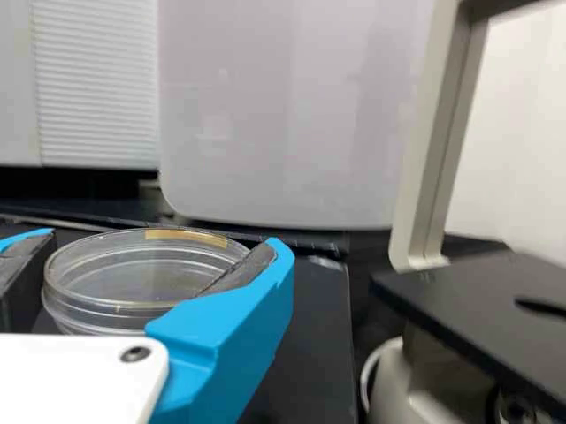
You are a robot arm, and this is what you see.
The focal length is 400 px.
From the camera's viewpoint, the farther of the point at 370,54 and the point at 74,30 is the point at 74,30.
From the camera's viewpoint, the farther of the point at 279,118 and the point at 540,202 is the point at 540,202.
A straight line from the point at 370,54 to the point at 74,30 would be 0.313 meters long.
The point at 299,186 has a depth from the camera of 0.411 meters.
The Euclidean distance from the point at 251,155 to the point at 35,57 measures 0.258 meters.
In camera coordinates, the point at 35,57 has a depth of 0.427 meters.
